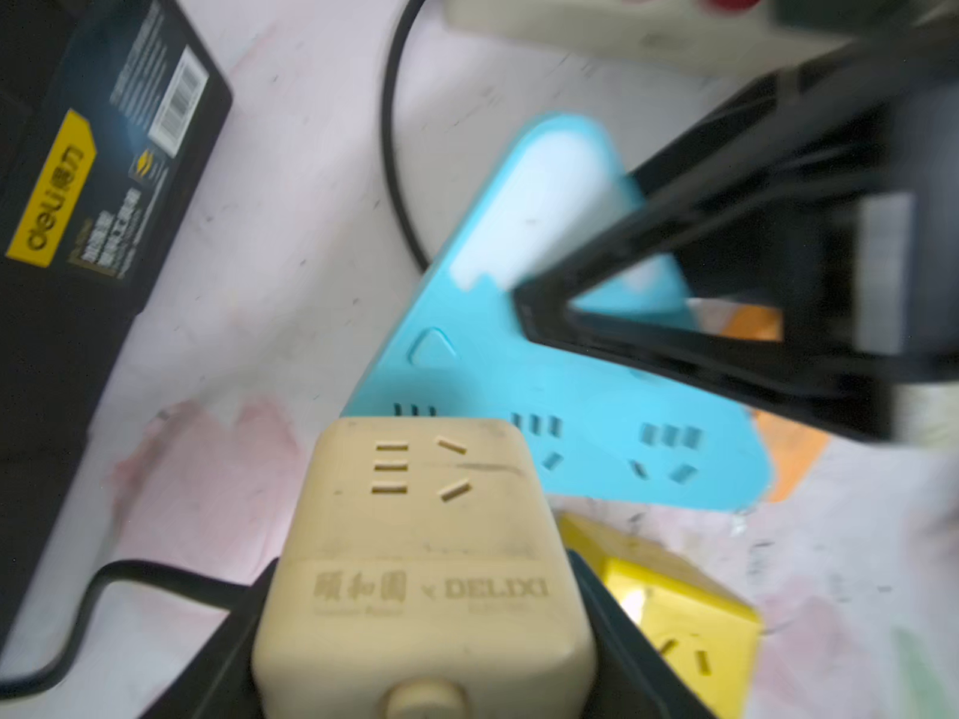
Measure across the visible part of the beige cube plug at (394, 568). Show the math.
True size ≈ 5.2 cm
Edges: (277, 568), (569, 568)
Apparent size = 569 - 277 = 292 px
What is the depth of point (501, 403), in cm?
13.5
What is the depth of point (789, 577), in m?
0.204
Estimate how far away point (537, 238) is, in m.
0.117
